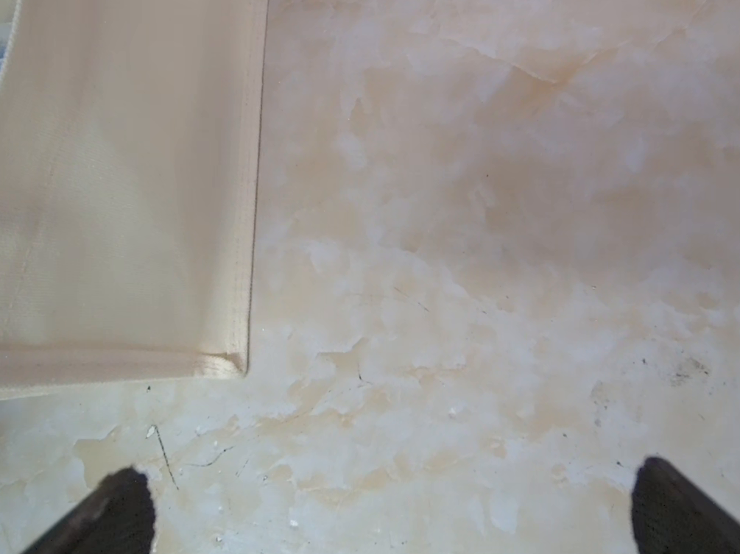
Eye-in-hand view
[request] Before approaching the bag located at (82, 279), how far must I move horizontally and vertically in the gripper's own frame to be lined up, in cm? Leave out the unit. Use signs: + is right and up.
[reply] -12.5, -2.1
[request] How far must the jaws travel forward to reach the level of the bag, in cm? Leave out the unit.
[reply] 10.1
